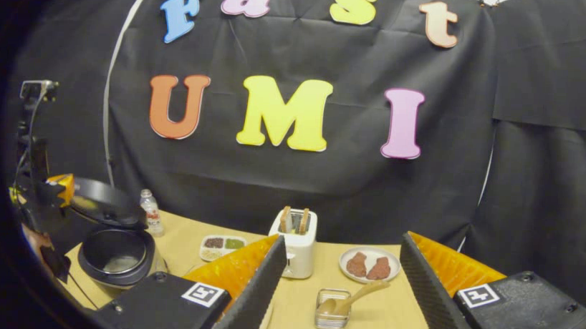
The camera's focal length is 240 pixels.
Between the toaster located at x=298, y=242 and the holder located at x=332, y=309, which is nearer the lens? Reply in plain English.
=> Comparing the holder located at x=332, y=309 and the toaster located at x=298, y=242, the smaller distance from the camera belongs to the holder.
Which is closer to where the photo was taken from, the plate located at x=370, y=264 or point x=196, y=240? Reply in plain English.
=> Depth-wise, of the plate located at x=370, y=264 and point x=196, y=240, the nearer is the plate located at x=370, y=264.
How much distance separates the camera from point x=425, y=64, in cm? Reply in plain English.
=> The camera sees point x=425, y=64 at a depth of 76.0 centimetres.
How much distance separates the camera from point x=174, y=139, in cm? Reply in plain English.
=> The image puts point x=174, y=139 at a depth of 92.2 centimetres.
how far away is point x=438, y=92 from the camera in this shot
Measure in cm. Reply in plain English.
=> The estimated depth of point x=438, y=92 from the camera is 74.9 centimetres.
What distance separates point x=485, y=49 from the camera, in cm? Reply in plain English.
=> The distance between the camera and point x=485, y=49 comes out to 66.4 centimetres.
